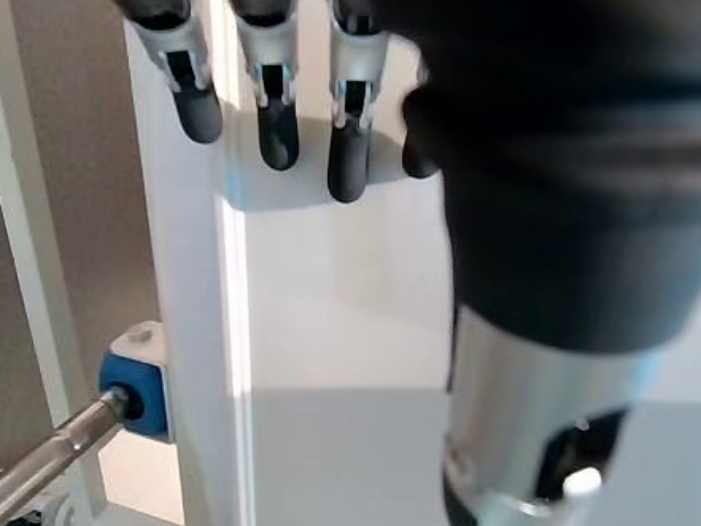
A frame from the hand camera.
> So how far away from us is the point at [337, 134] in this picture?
approximately 16.0 centimetres
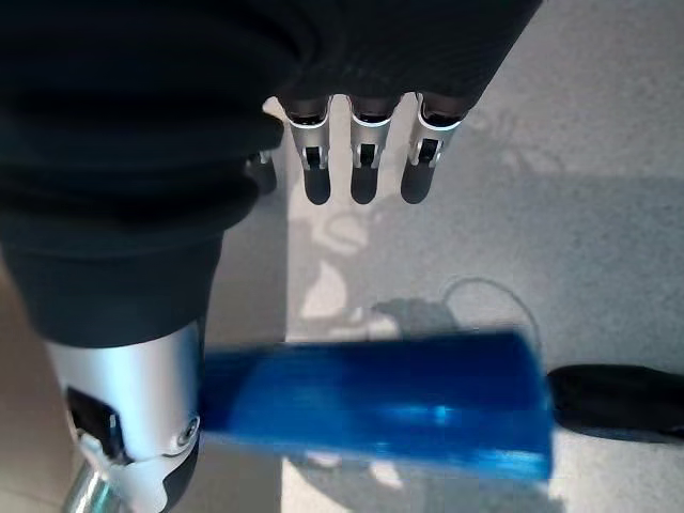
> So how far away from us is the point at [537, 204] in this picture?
approximately 43.4 centimetres
